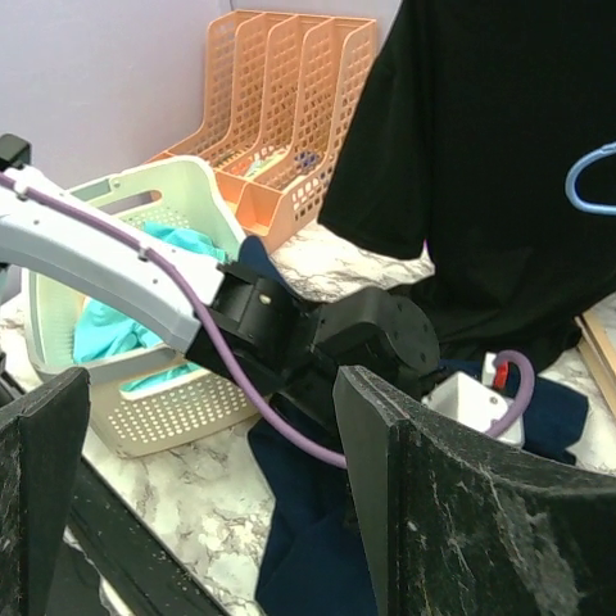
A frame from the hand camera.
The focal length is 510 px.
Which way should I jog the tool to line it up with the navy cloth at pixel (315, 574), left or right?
Right for the navy cloth at pixel (315, 574).

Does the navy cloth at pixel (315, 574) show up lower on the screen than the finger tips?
Yes.

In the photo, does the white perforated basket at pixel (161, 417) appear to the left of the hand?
Yes.

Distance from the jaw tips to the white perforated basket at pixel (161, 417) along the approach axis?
Roughly 185 mm ahead of the tips.

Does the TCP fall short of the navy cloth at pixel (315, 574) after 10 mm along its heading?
Yes.

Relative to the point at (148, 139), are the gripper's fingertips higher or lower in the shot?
In the shot, the gripper's fingertips appear lower than the point at (148, 139).

